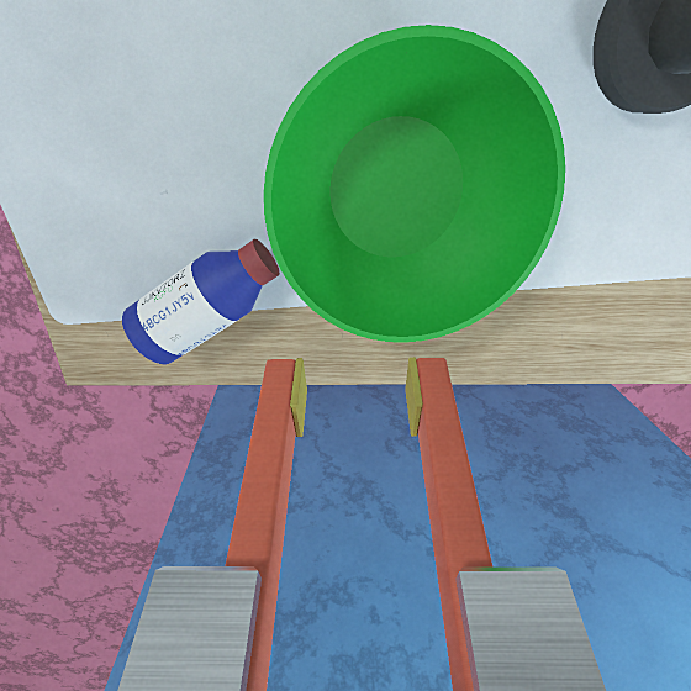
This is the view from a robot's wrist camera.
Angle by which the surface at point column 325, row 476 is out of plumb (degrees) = 0
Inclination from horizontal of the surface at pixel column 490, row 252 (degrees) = 61
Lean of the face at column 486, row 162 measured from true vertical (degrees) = 37
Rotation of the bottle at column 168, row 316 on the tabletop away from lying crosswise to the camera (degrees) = 32
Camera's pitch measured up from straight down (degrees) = 30
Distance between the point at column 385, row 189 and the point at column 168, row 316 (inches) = 7
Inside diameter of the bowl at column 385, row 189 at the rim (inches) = 6
